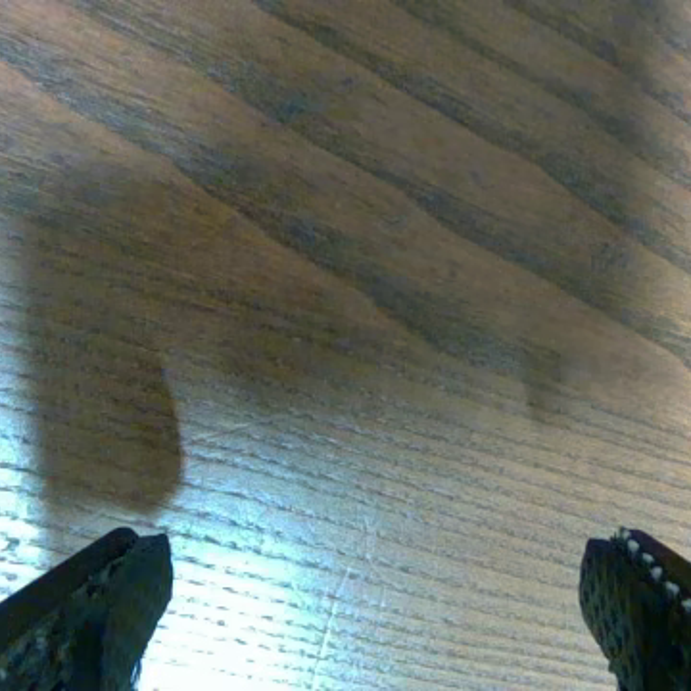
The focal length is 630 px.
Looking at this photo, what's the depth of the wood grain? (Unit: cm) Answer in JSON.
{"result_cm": 10.9}
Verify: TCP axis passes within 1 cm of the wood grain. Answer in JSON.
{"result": false}
